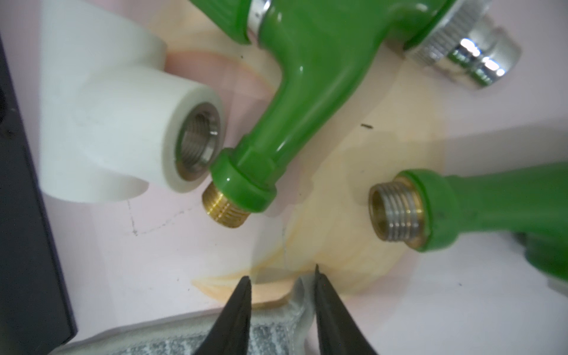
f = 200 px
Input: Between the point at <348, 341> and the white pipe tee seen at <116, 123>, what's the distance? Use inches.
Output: About 3.6 in, straight-line.
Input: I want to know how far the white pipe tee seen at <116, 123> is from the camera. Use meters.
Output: The camera is 0.059 m from the white pipe tee seen at <116, 123>.
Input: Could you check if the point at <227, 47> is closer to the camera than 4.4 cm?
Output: no
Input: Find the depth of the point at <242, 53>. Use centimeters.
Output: The point at <242, 53> sits about 8.6 cm away.
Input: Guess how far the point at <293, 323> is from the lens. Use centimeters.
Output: Around 10.0 cm.
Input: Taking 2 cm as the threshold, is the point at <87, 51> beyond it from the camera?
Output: yes
